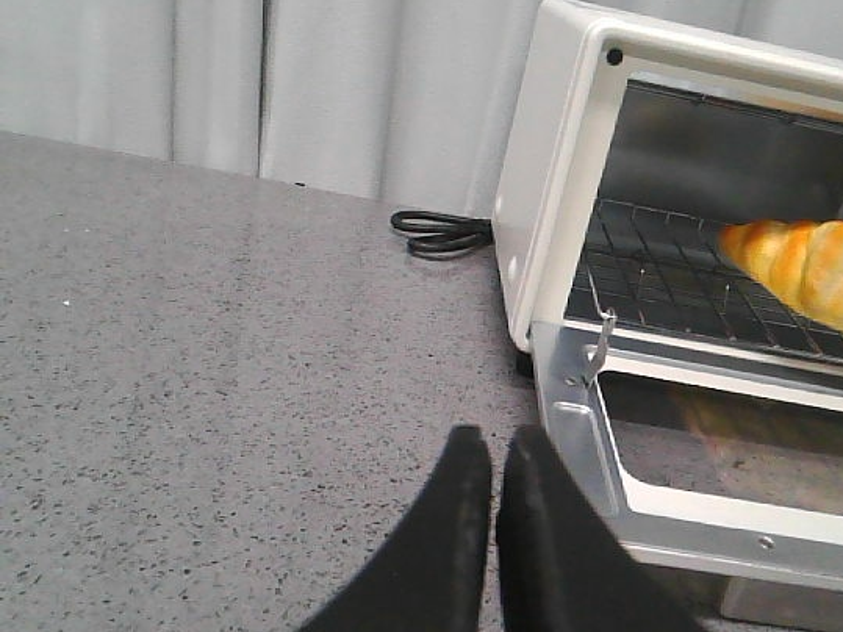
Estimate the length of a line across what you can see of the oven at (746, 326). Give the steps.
Physical size ≈ 25.7 cm
Edges: (746, 41), (746, 618)
Size in pixels = 618 − 41 = 577 px
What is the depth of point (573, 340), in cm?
41.7
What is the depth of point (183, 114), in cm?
66.2
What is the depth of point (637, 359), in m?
0.41
